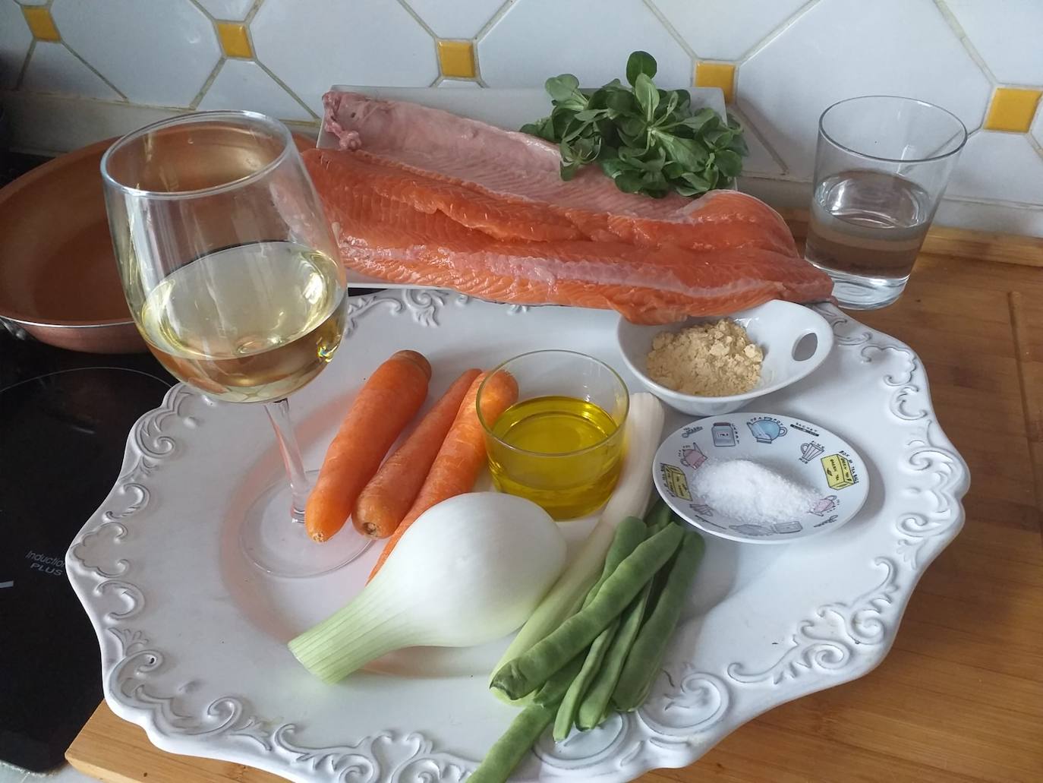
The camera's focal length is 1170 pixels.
Is the small white bowl at (763, 331) in front of the white ceramic dish at (480, 110), as seen from the camera? (Y/N)
Y
Let me know the depth of the green herb sprig. Tell me briefly.
68.9 centimeters or so.
Figure out the depth difference between the spot at (133, 371) and the closer spot at (183, 504)
Answer in a sentence.
I'd say 11.0 centimeters.
what's the real distance the small white bowl at (763, 331) to the green herb sprig at (641, 135)
Tell me briefly.
Estimated: 14.4 centimeters.
